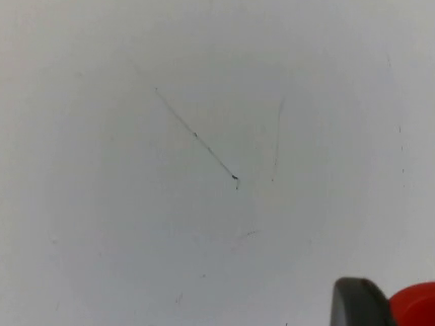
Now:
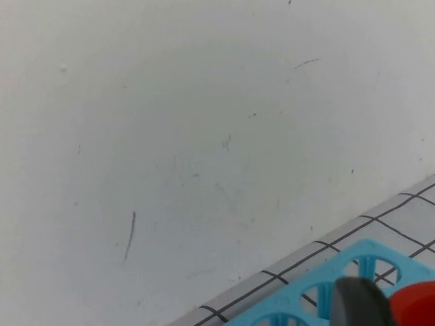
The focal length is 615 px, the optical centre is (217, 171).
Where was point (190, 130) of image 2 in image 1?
[149, 288]
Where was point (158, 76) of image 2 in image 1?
[128, 246]
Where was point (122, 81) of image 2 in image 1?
[98, 250]
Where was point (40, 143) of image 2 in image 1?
[27, 299]
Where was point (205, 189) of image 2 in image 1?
out of view
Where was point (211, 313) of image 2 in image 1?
out of view
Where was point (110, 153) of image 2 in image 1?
[82, 307]
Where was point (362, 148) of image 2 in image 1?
[295, 304]
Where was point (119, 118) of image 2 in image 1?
[92, 279]
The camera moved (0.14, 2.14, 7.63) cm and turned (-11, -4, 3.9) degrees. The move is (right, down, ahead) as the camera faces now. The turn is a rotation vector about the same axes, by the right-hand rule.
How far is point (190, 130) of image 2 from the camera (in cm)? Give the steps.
Match in image 1: (149, 288)
Lens distortion: small
Without the rotation = (149, 288) rotated by (11, 4, -3.9) degrees = (197, 171)
Disparity in y = 171 - 130 = 41 px
Pixels from centre = 171 - 171 = 0 px
Depth = (focal length · move down - pixels from centre · move ahead) / disparity = (615 · 2.14 - 0 · 7.63) / 41 = (1316.1 - 0) / 41 = 1316.1 / 41 = 32.1 cm
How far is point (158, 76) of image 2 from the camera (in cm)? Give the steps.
Match in image 1: (128, 246)
Lens distortion: small
Without the rotation = (128, 246) rotated by (11, 4, -3.9) degrees = (173, 132)
Disparity in y = 132 - 76 = 56 px
Pixels from centre = 132 - 171 = -39 px
Depth = (focal length · move down - pixels from centre · move ahead) / disparity = (615 · 2.14 - (-39) · 7.63) / 56 = (1316.1 - (-297.57)) / 56 = 1613.67 / 56 = 28.8 cm
